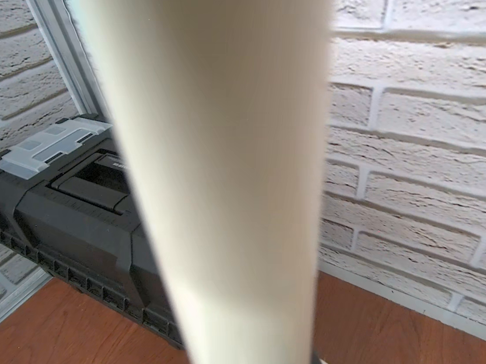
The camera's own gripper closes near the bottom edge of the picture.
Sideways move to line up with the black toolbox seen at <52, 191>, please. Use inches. left by 9.7 inches
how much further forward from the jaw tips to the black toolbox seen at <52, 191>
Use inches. 9.2 inches
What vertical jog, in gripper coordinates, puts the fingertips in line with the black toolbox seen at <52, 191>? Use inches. down by 2.6 inches
